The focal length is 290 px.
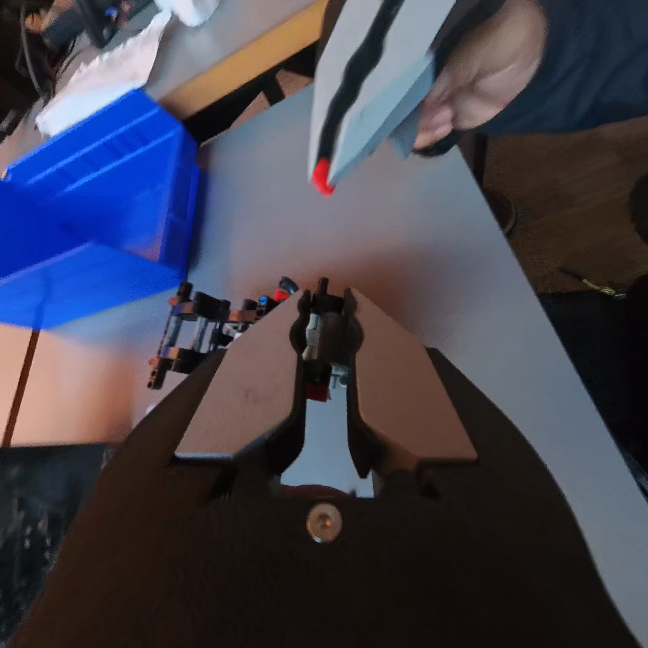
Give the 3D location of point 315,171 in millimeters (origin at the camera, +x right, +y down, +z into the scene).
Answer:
(-4, -76, 143)

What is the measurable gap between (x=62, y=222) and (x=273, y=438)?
60.6cm

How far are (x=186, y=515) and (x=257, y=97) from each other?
0.568 meters

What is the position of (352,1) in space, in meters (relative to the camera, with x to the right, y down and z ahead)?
(0.015, -0.170, 0.149)

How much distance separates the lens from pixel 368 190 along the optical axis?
0.933 feet

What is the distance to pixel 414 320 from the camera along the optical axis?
8.92 inches

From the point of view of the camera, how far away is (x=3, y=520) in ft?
0.655

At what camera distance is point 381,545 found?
1.88 inches

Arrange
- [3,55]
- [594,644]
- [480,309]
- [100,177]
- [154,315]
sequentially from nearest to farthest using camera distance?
[594,644] → [480,309] → [154,315] → [100,177] → [3,55]

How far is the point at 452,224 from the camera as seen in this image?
24.0 centimetres

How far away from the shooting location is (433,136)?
207 millimetres

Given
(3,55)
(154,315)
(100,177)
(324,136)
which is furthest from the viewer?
(3,55)

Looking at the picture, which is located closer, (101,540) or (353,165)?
(101,540)

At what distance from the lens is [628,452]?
0.716 ft

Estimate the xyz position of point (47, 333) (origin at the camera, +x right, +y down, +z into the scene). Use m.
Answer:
(-0.389, 0.011, 0.418)

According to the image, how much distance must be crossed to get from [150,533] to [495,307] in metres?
0.224

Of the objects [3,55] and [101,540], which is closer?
[101,540]

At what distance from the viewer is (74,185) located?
422 millimetres

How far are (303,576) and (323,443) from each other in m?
0.187

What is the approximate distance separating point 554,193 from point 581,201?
0.244 ft

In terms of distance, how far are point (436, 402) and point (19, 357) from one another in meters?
0.580

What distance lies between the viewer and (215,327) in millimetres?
197
